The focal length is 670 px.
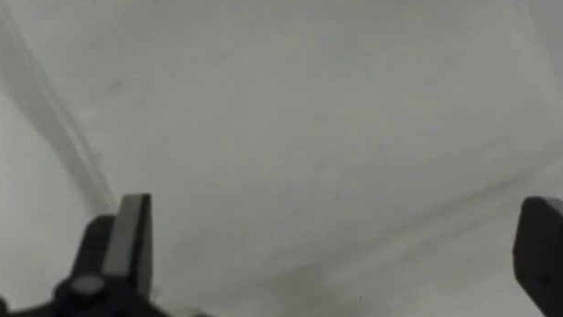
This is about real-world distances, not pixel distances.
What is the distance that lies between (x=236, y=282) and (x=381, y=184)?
2.61 inches

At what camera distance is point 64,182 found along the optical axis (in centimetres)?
23.8

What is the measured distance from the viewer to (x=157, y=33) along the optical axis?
0.743 feet

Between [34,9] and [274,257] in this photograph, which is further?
[274,257]

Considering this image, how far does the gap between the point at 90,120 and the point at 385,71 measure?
0.349 feet

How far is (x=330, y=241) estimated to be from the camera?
0.256 m

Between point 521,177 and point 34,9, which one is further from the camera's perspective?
point 521,177

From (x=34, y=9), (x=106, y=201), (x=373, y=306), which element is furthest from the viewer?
(x=373, y=306)

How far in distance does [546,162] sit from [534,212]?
4.25 inches

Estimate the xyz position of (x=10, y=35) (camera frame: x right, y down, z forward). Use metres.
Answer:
(-0.094, -0.043, 0.222)

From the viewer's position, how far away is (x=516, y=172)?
25.8 centimetres

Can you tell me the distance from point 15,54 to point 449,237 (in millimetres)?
173

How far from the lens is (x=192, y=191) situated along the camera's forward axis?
244 millimetres

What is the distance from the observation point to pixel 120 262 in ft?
0.412

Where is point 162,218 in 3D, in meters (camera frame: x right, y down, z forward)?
(-0.045, 0.022, 0.245)

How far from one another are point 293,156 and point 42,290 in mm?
109

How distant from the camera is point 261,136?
241mm

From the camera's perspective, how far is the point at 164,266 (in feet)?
0.823

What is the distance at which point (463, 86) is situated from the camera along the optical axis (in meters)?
0.246

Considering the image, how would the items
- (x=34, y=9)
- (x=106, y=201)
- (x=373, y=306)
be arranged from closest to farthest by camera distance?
(x=34, y=9), (x=106, y=201), (x=373, y=306)

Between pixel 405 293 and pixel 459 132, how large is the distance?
0.218 ft

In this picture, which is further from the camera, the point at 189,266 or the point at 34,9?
the point at 189,266

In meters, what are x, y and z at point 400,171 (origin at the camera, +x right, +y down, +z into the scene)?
(0.043, 0.005, 0.251)
